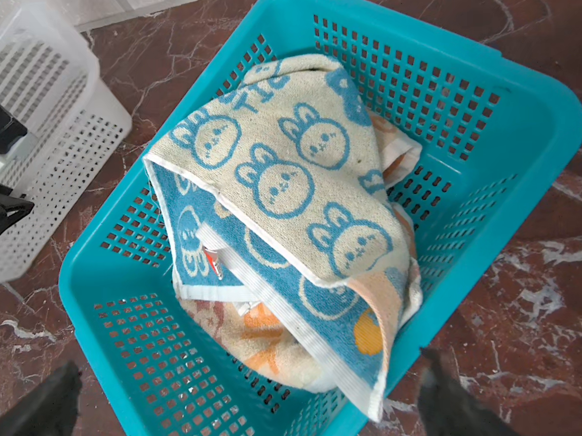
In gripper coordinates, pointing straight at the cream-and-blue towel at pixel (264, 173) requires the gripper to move down.
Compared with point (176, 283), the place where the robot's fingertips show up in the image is lower.
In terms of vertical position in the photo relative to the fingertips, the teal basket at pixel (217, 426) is further down.
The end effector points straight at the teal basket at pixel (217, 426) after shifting 0.020 metres to the left and 0.211 metres down.
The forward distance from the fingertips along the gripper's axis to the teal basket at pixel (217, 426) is 0.111 metres.
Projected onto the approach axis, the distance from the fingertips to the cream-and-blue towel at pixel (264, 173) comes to 0.196 metres.
